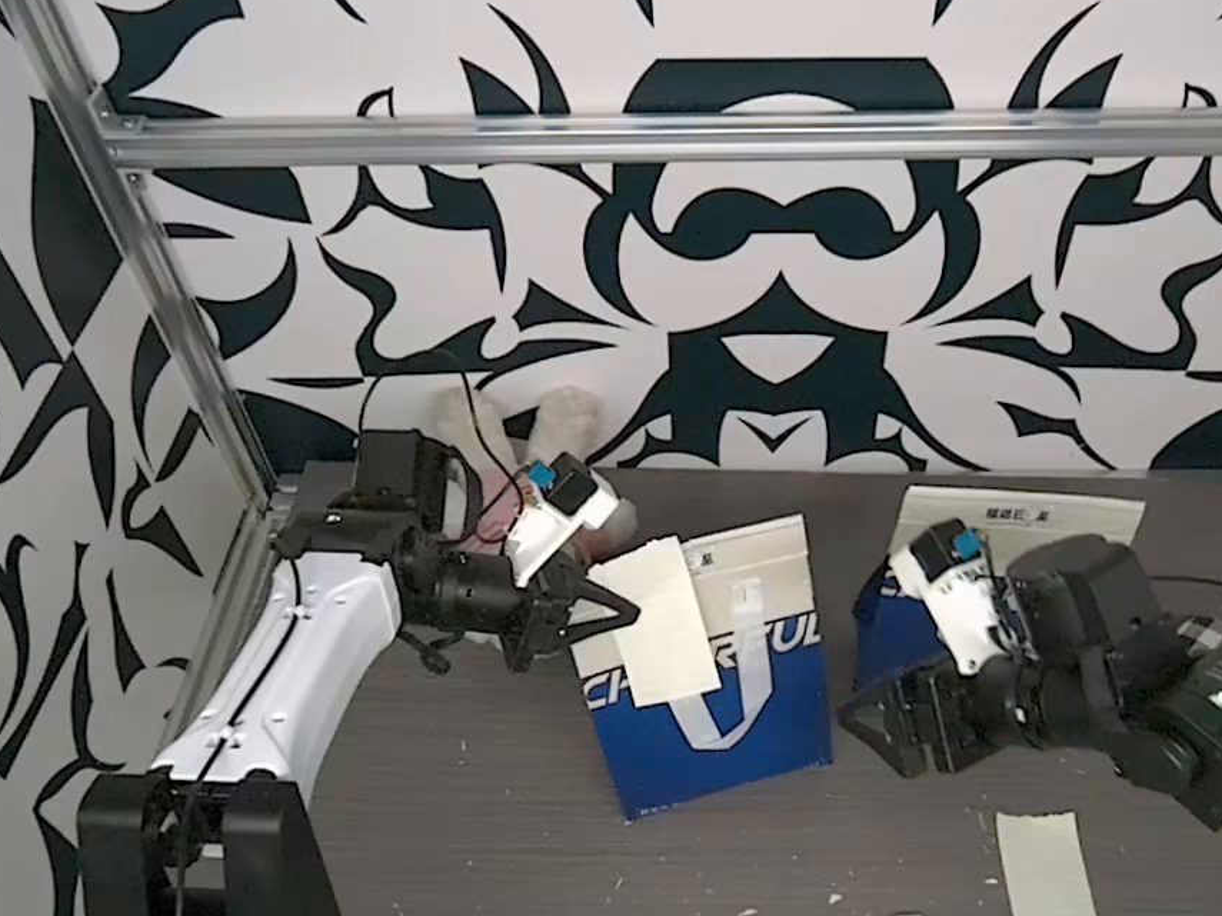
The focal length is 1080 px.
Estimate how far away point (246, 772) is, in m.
0.49
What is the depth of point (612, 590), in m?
0.81
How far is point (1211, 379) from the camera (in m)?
1.19
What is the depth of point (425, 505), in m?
0.74
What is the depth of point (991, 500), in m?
0.87
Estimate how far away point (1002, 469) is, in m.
1.26
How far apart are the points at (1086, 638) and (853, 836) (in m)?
0.44
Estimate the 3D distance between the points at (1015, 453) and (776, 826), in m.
0.56
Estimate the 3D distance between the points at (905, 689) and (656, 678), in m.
0.25
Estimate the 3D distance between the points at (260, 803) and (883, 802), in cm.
61.4
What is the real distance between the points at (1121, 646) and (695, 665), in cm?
36.1
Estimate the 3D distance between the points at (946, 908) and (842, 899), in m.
0.09
